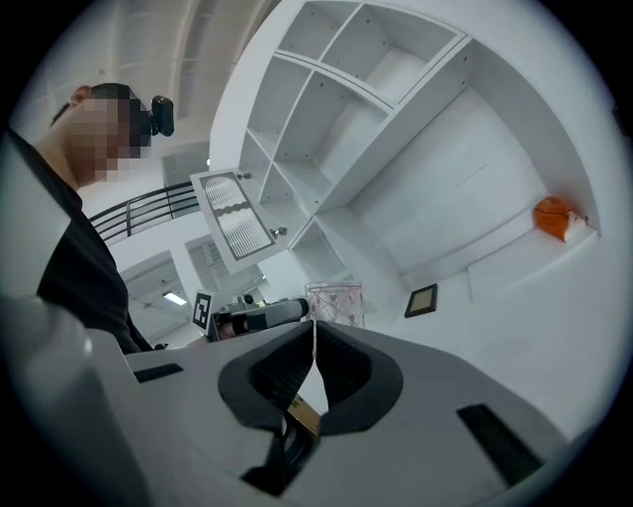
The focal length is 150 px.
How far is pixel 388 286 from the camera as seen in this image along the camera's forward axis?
57.7cm

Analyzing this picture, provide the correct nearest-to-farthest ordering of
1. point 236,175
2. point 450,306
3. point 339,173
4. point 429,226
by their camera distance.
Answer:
point 450,306 → point 429,226 → point 339,173 → point 236,175

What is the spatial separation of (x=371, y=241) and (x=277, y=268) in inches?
46.43

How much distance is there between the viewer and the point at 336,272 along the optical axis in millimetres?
825

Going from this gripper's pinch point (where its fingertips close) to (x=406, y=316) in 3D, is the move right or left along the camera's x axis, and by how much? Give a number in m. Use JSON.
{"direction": "right", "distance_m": 0.325}

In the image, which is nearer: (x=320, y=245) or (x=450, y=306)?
(x=450, y=306)

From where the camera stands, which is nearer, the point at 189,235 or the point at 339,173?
the point at 339,173

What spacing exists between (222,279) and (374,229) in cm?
408.0

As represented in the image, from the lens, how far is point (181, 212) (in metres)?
1.933

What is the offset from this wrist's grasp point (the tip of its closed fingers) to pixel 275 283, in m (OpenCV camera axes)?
(-0.504, 0.348, 1.679)

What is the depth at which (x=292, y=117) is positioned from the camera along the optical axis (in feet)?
1.426

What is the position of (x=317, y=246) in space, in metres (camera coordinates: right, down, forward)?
(0.006, -0.029, 0.843)

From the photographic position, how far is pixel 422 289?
52.5 cm

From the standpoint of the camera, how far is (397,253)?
2.062 feet

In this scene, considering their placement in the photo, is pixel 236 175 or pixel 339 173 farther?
pixel 236 175

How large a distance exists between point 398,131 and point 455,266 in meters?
0.515

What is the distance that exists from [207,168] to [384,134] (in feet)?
16.170

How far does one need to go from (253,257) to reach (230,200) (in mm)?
354

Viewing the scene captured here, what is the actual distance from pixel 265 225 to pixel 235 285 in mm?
4095

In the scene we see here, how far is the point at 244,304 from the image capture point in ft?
0.760

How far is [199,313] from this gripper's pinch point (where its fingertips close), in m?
0.201

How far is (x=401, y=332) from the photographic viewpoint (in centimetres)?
42.1

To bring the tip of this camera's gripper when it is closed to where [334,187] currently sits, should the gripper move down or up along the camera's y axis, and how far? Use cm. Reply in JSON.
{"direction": "up", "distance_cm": 25.1}

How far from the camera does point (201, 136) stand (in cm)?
249.5

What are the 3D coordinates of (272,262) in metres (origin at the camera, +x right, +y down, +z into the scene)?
(-0.494, 0.130, 1.621)

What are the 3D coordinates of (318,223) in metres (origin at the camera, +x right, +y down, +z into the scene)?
(0.008, -0.103, 0.545)

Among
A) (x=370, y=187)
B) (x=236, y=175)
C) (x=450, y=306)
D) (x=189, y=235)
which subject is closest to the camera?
(x=450, y=306)
